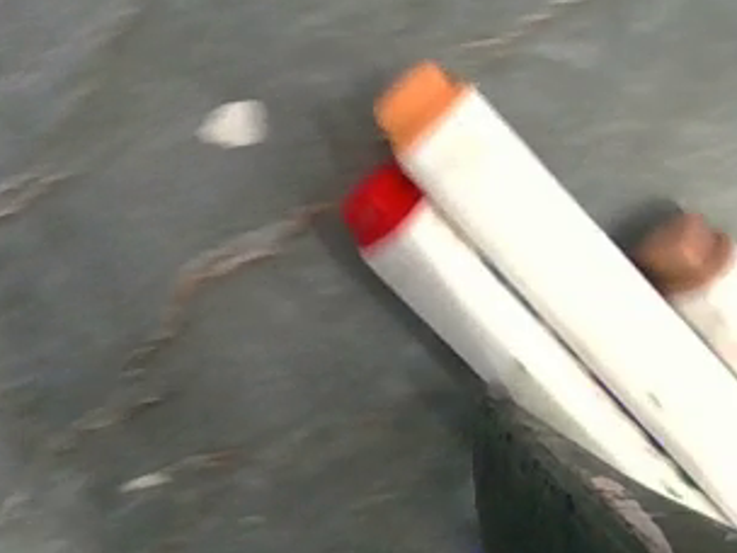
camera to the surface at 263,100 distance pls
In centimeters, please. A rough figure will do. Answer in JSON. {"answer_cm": 14}
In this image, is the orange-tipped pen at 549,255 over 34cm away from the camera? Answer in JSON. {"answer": false}
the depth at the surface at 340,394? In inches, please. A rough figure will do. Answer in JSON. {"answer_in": 6}
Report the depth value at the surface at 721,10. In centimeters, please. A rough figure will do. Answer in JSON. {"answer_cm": 14}
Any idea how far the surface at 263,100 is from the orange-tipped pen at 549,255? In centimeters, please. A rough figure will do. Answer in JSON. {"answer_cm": 4}
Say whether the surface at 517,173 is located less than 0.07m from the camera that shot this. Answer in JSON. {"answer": false}
